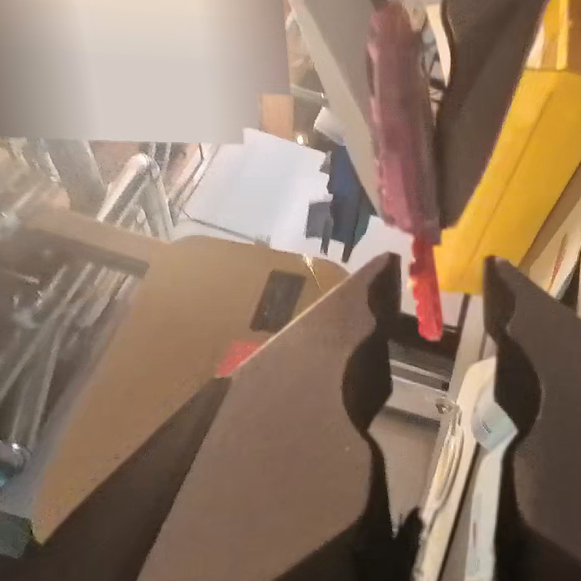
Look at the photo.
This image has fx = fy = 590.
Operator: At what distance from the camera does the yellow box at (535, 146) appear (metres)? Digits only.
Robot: 0.446
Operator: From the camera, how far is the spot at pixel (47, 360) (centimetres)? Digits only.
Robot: 404.4
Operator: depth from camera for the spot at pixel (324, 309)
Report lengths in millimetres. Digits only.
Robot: 113
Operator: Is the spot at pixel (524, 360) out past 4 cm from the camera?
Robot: Yes
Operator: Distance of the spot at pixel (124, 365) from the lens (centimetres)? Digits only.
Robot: 65.8
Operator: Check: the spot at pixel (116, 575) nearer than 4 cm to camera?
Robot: No
